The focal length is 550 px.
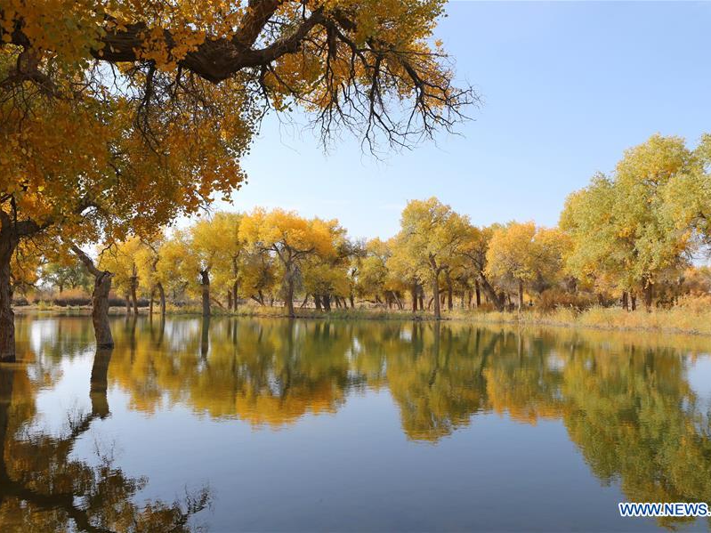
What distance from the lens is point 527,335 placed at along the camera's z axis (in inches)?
1340

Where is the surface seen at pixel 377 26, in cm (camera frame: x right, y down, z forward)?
(34, -363, 829)

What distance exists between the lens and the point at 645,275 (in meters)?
36.7

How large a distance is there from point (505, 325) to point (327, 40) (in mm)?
40472

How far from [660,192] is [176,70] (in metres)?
34.5

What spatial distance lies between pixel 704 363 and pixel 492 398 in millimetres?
10477

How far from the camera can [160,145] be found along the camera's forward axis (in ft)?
32.0

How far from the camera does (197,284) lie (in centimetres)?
6149

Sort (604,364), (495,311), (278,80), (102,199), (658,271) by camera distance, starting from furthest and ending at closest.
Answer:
(495,311) > (658,271) > (604,364) > (102,199) > (278,80)

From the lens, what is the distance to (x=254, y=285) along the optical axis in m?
62.4

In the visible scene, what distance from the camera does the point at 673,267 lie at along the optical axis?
34.8 meters

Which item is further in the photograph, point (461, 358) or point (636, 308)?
point (636, 308)

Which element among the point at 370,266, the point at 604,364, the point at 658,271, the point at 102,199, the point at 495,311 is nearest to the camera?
the point at 102,199

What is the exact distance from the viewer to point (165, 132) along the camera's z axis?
10.0m

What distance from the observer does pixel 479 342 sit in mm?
28833

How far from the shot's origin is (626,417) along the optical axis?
10567 mm

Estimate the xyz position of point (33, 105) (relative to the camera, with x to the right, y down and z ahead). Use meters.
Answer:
(-4.93, -2.47, 8.45)

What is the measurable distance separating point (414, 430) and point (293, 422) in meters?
2.21

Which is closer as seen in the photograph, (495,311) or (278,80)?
(278,80)

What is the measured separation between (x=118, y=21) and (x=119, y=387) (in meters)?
9.59

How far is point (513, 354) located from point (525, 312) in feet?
93.6

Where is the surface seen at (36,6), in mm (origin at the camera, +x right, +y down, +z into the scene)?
(-2997, -2437, 5172)
